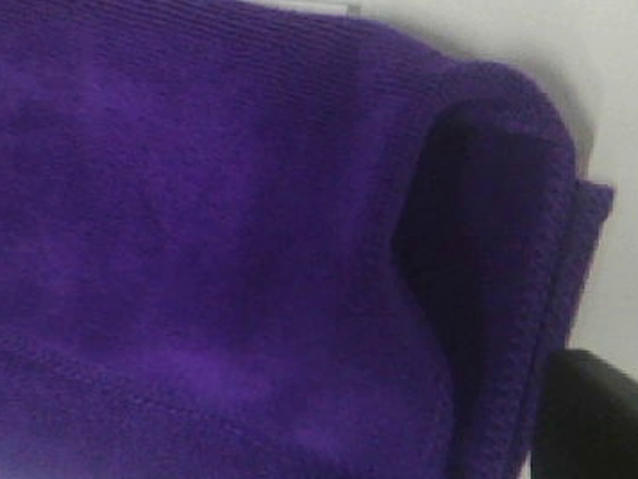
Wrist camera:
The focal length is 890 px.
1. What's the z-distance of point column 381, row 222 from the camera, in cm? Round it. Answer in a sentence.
Along the camera's viewing axis, point column 381, row 222 is 17 cm out.
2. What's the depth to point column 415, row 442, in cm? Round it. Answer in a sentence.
The depth of point column 415, row 442 is 18 cm.
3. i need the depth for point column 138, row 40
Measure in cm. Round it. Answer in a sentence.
From the viewpoint of this photo, point column 138, row 40 is 18 cm away.
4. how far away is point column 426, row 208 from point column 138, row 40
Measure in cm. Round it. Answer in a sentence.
Measured in 3D, the distance from point column 138, row 40 to point column 426, row 208 is 7 cm.
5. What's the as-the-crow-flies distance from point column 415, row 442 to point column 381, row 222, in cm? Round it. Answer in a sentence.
In the real scene, point column 415, row 442 and point column 381, row 222 are separated by 4 cm, point to point.
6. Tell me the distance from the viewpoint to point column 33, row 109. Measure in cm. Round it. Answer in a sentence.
Point column 33, row 109 sits 19 cm from the camera.
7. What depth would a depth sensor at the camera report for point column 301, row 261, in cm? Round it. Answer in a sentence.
Measured from the camera, point column 301, row 261 is 18 cm away.
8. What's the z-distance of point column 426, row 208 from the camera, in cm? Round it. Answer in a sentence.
The estimated depth of point column 426, row 208 from the camera is 17 cm.
